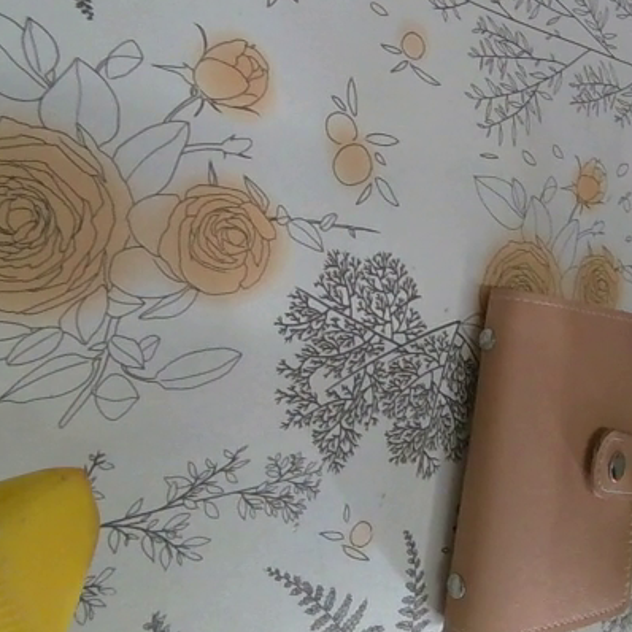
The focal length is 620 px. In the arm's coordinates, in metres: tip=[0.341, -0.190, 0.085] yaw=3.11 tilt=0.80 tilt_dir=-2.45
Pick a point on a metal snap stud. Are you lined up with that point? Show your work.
Metal snap stud: at (456, 586)
Going straight down, the gripper lands at: (225, 420)
Offset right in the image ≈ 0.067 m
Offset up in the image ≈ -0.056 m
Image right, in the arm's axes = (cos(yaw), sin(yaw)) = (cos(3.11), sin(3.11)) = (-1.000, 0.032)
Image up, in the arm's axes = (-sin(yaw), cos(yaw)) = (-0.032, -1.000)
Move = offset right · image right + offset up · image up = 0.067 · (-1.000, 0.032) + (-0.056) · (-0.032, -1.000) = (-0.065, 0.058) m
New position = tip + move = (0.341, -0.190) + (-0.065, 0.058) = (0.276, -0.132) m
Distance to move = √((-0.065)² + 0.058²) = 0.087 m
Lined up (within 0.02 m)? 0.087 ≥ 0.02, so no
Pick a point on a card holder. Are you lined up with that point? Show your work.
Card holder: at (559, 459)
Going straight down, the gripper lands at: (225, 420)
Offset right in the image ≈ 0.100 m
Offset up in the image ≈ -0.023 m
Image right, in the arm's axes = (cos(yaw), sin(yaw)) = (cos(3.11), sin(3.11)) = (-1.000, 0.032)
Image up, in the arm's axes = (-sin(yaw), cos(yaw)) = (-0.032, -1.000)
Move = offset right · image right + offset up · image up = 0.100 · (-1.000, 0.032) + (-0.023) · (-0.032, -1.000) = (-0.099, 0.026) m
New position = tip + move = (0.341, -0.190) + (-0.099, 0.026) = (0.242, -0.164) m
Distance to move = √((-0.099)² + 0.026²) = 0.102 m
Lined up (within 0.02 m)? 0.102 ≥ 0.02, so no
